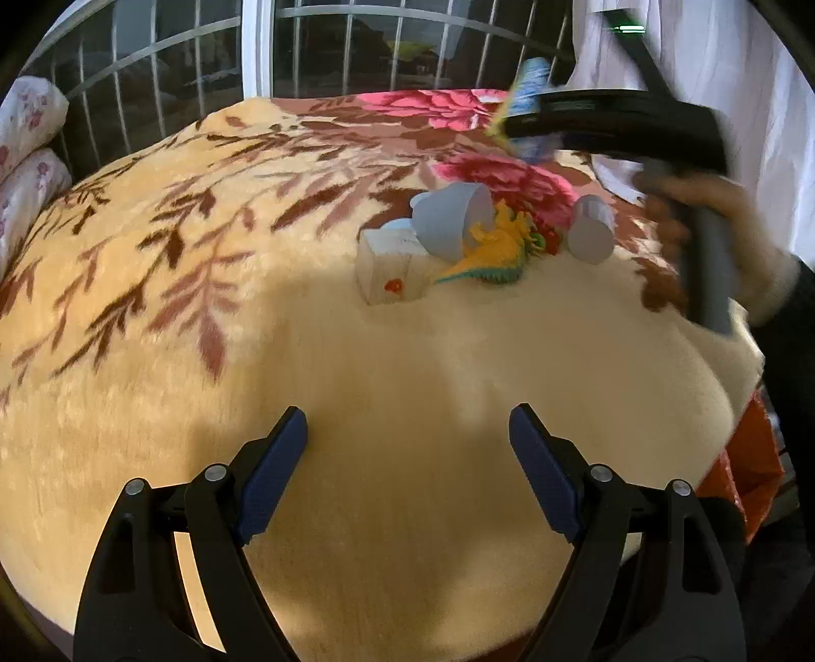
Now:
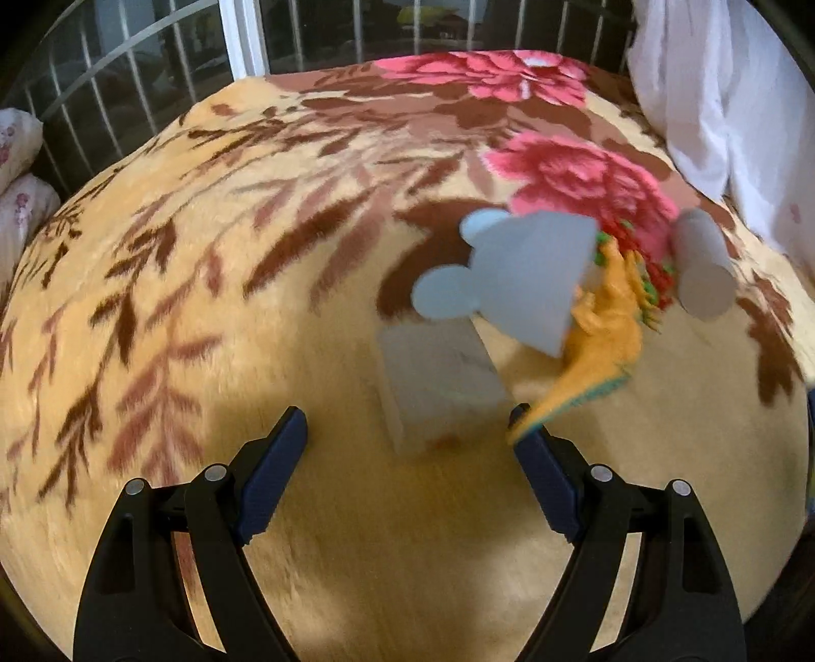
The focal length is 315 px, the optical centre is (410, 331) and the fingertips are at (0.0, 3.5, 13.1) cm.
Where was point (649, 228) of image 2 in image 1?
[552, 211]
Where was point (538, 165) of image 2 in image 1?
[470, 172]
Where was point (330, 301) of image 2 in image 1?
[328, 236]
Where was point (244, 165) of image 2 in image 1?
[262, 162]
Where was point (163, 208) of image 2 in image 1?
[198, 183]
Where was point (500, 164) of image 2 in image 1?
[443, 171]
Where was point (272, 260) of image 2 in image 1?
[291, 213]
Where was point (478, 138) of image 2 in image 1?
[429, 155]
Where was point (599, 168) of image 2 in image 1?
[518, 175]
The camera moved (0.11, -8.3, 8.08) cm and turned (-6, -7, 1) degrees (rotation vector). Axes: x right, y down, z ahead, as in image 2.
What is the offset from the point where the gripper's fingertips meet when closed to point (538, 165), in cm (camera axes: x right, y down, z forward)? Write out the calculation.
Match in image 1: (470, 172)
Lens distortion: large, but it mostly cancels out here
With the camera's turn undone = (470, 172) rotated by (6, 7, -1) degrees = (513, 120)
Shift in y = 120 - 165 = -45 px
Pixels from centre = 120 - 331 = -211 px
Depth = (focal length × move down - pixels from centre × move ahead) / shift = (315 × (-8.3) - (-211) × 8.08) / (-45) = (-2614.5 - (-1704.88)) / (-45) = -909.62 / (-45) = 20.2 cm
Right of the camera ≈ 9.8 cm
Down from the camera ≈ -12.7 cm
Offset = (right, down, depth) - fingertips = (9.8, -12.7, 20.2) - (0.0, 3.5, 13.1) = (9.8, -16.2, 7.1) cm
If I closed now, would that point be between the fingertips? no
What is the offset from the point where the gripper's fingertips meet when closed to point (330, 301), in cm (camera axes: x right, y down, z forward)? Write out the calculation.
Match in image 1: (328, 236)
Lens distortion: too large to triangulate
Depth by eye ≈ 14.6 cm
Right of the camera = (x - centre x) × depth / focal length = (330 - 410) × 14.6 / 315 = -3.7 cm
Down from the camera = (y - centre y) × depth / focal length = (301 - 331) × 14.6 / 315 = -1.4 cm
Offset = (right, down, depth) - fingertips = (-3.7, -1.4, 14.6) - (0.0, 3.5, 13.1) = (-3.7, -4.9, 1.5) cm
If I closed now, would that point be between the fingertips? no
